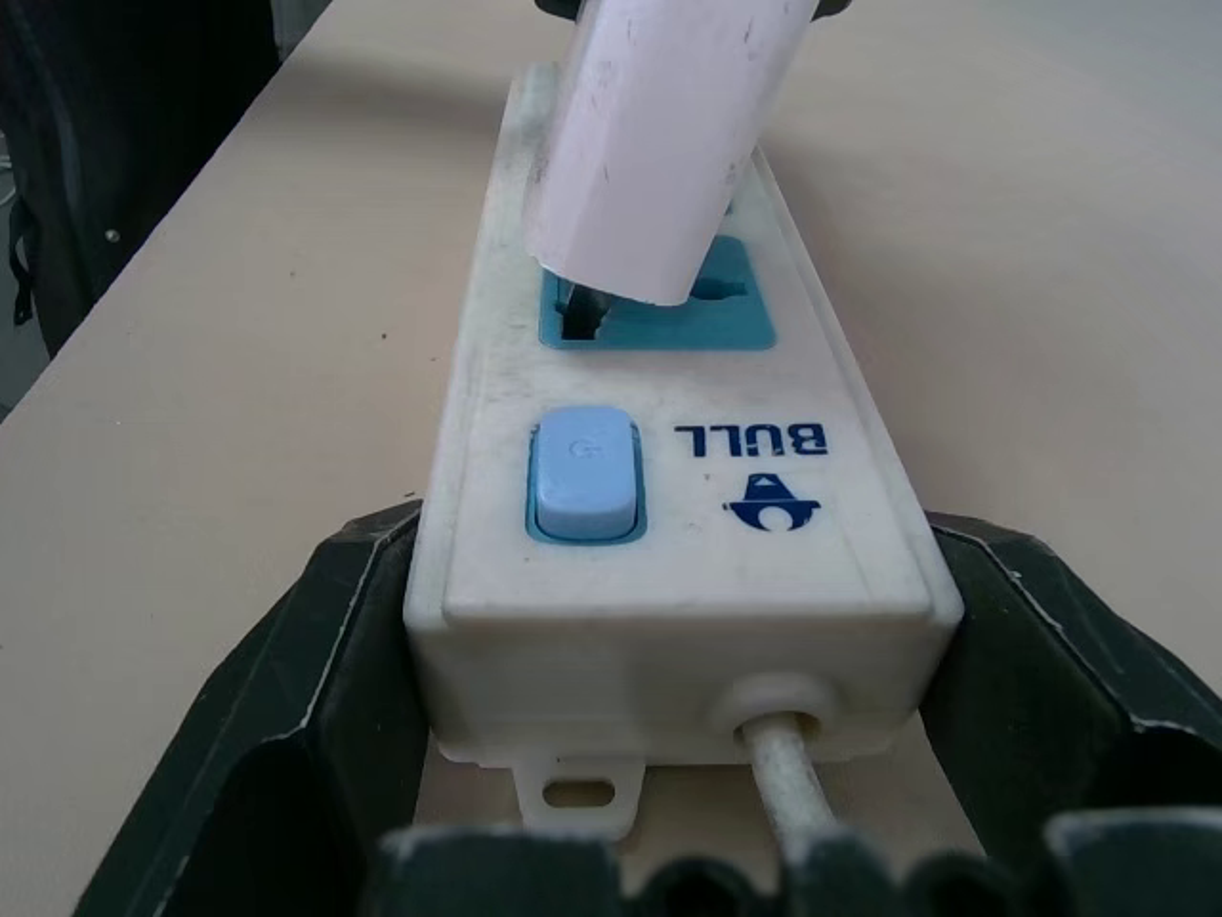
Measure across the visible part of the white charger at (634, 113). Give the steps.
Real size ~ 2.3 cm
Edges: (561, 81), (745, 163)
Apparent size = sqrt((745 - 561)**2 + (163 - 81)**2) = 201 px
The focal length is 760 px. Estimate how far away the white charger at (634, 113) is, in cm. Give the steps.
Distance from the camera = focal length * real size / apparent size = 760 * 2.3 / 201 = 8.7 cm
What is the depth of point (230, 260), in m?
0.168
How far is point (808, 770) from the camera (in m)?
0.077
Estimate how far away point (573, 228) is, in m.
0.089
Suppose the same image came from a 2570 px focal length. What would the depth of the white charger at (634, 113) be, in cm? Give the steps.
Distance from the camera = focal length * real size / apparent size = 2570 * 2.3 / 201 = 29.4 cm
